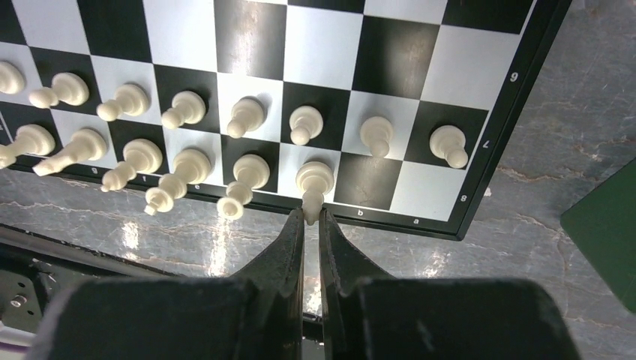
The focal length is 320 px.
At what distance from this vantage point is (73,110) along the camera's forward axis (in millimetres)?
171

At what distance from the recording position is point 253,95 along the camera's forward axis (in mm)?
155

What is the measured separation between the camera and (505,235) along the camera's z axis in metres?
0.199

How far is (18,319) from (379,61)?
15.51 inches

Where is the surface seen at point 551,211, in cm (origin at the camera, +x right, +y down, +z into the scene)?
(13.7, 1.8, 18.7)

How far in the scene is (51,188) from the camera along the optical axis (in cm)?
22.5

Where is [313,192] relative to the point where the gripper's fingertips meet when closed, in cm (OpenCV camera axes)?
(0.0, -1.2, 1.1)

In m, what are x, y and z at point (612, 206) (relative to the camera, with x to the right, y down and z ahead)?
(0.150, 0.013, 0.163)

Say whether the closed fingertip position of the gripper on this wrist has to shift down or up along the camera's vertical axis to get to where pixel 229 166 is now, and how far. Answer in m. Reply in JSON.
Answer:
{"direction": "up", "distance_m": 0.026}

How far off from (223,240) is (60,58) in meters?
0.140

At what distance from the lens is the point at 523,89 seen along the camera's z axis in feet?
0.455

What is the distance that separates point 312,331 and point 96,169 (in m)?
0.205

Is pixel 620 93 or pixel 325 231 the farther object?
pixel 620 93

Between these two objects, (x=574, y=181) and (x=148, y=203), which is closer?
(x=148, y=203)

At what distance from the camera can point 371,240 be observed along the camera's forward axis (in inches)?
8.43

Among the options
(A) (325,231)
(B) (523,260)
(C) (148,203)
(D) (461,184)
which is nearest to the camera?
(A) (325,231)

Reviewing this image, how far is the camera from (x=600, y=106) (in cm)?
15.4

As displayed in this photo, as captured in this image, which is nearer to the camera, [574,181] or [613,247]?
[613,247]

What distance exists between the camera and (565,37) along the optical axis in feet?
0.462

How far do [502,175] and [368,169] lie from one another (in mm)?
77

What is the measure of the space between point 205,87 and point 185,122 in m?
0.023

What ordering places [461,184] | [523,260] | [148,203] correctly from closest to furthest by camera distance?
[148,203] < [461,184] < [523,260]

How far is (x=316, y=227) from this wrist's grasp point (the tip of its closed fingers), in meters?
0.065

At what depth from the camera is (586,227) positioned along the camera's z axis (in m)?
0.169

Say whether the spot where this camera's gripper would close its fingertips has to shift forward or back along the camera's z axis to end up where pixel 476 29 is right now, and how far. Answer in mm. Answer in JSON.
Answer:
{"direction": "back", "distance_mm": 20}

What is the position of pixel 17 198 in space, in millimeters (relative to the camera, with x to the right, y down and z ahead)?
(-218, 13, 234)

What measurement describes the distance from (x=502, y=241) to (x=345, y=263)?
0.525 ft
